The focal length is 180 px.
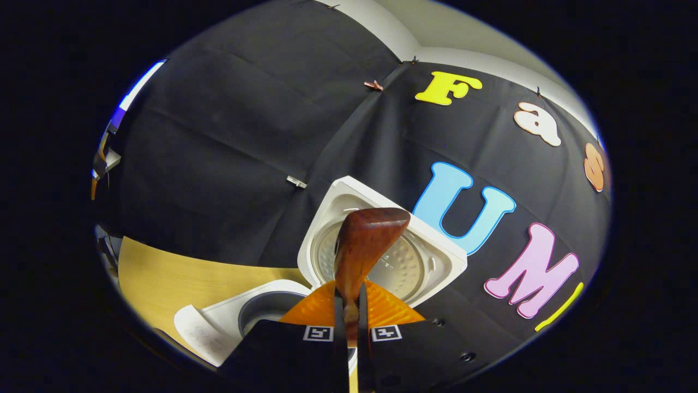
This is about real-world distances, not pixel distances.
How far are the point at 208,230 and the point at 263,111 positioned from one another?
27.73 inches

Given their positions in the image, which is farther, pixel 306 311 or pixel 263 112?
pixel 263 112

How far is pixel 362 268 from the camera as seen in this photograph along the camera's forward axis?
96 mm

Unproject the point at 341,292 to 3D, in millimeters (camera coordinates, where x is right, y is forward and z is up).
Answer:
(-5, 105, -72)

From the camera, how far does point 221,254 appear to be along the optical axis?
68.0 cm

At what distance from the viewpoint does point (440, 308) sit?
0.445 m

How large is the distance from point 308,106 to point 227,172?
0.557 m

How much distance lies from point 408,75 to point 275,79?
2.321 ft

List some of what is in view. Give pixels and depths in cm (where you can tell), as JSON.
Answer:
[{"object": "lid", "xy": [406, 261]}, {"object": "spoon", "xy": [362, 246], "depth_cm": 8.8}, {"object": "pot", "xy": [267, 311]}]

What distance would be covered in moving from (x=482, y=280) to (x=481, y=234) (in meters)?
0.179

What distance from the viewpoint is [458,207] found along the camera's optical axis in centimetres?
50.4

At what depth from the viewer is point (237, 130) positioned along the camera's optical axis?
63.0 centimetres

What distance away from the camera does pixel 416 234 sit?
21.8 centimetres

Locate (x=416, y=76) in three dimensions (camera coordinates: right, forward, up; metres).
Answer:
(0.352, 0.650, 0.740)

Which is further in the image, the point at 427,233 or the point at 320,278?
the point at 320,278

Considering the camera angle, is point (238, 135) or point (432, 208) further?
point (238, 135)

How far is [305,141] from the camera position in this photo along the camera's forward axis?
0.854m

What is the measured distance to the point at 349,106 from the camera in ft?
2.703
